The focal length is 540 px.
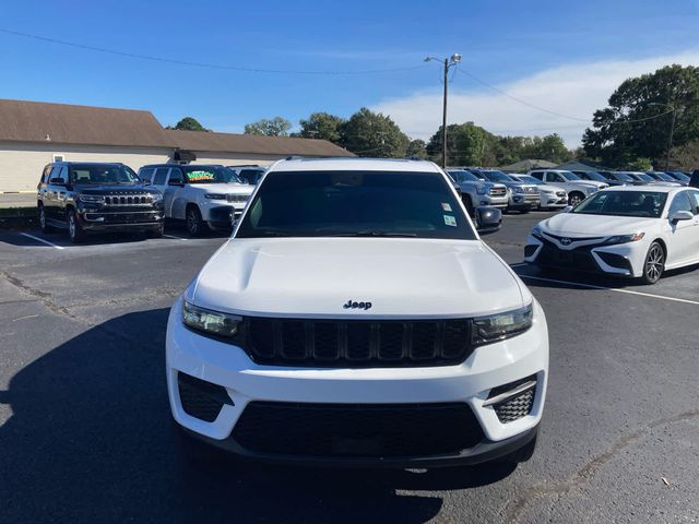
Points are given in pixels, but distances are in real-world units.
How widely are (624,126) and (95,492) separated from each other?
8510 cm

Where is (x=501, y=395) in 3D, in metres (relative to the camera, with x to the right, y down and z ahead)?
(0.72, 0.64, 2.58)

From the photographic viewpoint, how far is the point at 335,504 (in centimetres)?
287

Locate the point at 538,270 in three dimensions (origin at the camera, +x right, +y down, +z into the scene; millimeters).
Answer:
(3379, 146, 9672)

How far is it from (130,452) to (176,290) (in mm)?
4623

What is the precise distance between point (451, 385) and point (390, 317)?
1.37 feet

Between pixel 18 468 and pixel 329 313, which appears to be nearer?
pixel 329 313

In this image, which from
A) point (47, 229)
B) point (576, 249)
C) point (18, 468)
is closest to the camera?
point (18, 468)

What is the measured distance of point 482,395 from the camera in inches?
99.3

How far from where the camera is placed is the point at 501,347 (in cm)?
264

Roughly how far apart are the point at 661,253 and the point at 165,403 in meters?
7.95

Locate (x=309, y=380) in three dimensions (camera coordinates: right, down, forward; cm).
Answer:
(-18, 53, 245)

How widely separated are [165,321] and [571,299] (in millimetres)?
5332

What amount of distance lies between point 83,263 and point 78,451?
772cm

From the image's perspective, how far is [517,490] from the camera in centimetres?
299

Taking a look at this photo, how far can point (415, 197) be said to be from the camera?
4258 millimetres

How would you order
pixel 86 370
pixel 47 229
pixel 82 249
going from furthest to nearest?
1. pixel 47 229
2. pixel 82 249
3. pixel 86 370

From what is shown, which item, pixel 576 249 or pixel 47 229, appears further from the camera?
pixel 47 229

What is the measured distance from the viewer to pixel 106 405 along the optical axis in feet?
13.1

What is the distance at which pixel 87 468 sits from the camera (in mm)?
3168

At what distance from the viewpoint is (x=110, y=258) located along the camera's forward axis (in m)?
10.8

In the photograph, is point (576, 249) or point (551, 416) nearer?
point (551, 416)

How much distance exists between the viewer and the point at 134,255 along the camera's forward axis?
36.4 ft
